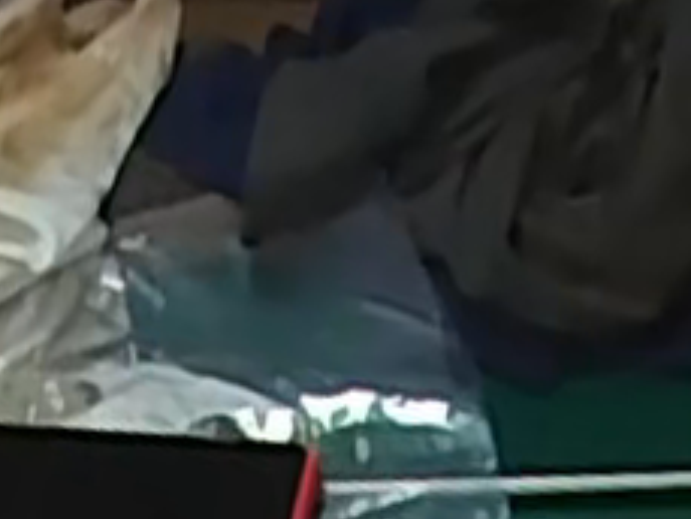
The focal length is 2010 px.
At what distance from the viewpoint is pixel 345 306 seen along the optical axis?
0.584m

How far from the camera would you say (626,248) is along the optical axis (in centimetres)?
55.7

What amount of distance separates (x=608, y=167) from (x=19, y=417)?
0.570 ft

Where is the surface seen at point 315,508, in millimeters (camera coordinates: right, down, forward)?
(-8, 63, 513)

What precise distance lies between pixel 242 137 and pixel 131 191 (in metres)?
0.039

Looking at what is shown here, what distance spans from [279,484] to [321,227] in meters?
0.088

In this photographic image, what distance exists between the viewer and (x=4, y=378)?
569 mm

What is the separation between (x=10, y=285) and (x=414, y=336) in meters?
0.118

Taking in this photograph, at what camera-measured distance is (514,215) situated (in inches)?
22.15

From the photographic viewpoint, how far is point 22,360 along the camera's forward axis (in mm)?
579

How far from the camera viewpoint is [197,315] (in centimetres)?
60.1

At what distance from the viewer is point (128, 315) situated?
0.600 m

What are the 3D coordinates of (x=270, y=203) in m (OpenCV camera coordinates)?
(-0.022, -0.017, 0.597)

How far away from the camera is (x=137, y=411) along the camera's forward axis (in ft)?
1.794

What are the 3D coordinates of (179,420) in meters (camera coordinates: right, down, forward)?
(-0.045, 0.044, 0.544)

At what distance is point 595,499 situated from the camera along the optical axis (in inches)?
20.45
